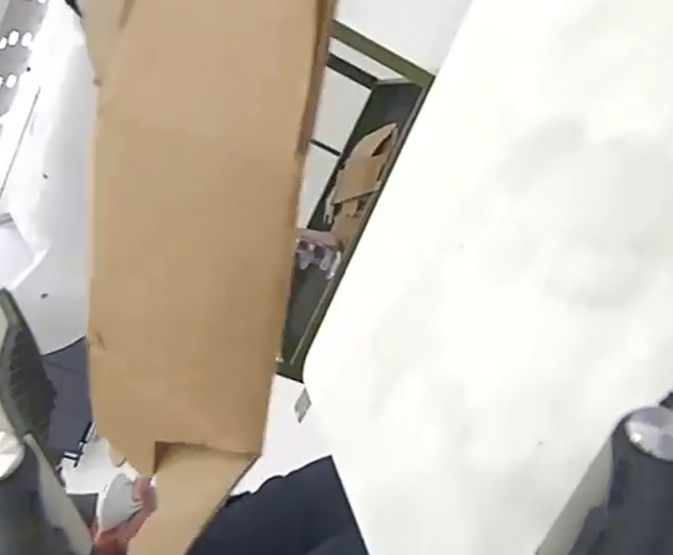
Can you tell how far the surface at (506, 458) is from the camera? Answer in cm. About 38.8 cm from the camera.
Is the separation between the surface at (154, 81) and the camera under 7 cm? no
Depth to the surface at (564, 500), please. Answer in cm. The depth is 33.3 cm.
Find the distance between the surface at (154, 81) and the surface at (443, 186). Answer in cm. Close to 45.0 cm.
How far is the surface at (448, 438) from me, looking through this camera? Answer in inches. It's 17.7 in away.
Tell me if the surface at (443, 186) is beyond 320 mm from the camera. yes
